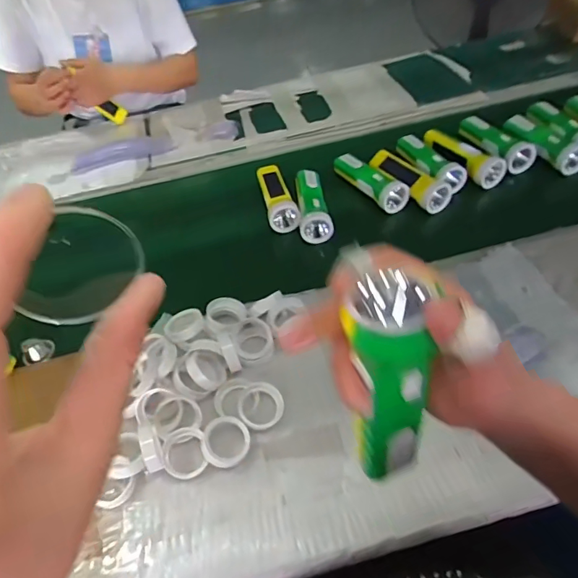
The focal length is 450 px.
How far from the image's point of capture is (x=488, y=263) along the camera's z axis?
644mm

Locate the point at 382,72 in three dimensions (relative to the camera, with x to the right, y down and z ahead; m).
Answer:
(0.238, -0.551, 1.138)

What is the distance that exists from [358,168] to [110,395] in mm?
733

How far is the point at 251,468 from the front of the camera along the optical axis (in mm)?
492

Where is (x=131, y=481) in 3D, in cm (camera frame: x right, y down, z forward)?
(-17.3, 21.2, 49.3)

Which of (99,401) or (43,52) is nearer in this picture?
(99,401)

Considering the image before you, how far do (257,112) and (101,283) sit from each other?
0.531 metres

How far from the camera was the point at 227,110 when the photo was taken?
108.2cm

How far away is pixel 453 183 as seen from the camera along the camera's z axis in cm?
77.1

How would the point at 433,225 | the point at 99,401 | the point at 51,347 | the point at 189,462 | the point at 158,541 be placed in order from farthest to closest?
the point at 433,225
the point at 51,347
the point at 189,462
the point at 158,541
the point at 99,401

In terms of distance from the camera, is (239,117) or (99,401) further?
(239,117)

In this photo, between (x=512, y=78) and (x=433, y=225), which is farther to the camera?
(x=512, y=78)

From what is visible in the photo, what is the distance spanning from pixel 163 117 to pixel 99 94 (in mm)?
158

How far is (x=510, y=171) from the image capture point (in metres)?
0.792

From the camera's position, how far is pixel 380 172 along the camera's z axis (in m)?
0.807

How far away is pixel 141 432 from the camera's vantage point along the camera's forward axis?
48.6 centimetres

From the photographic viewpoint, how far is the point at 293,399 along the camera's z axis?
533 millimetres

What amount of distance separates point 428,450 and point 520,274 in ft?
0.987

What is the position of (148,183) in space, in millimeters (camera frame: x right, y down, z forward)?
(-293, -220, 933)

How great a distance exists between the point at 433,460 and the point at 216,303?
0.332 meters

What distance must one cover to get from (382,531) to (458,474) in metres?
0.103

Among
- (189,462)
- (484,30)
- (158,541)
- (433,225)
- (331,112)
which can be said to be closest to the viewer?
(158,541)

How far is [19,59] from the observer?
1097 millimetres
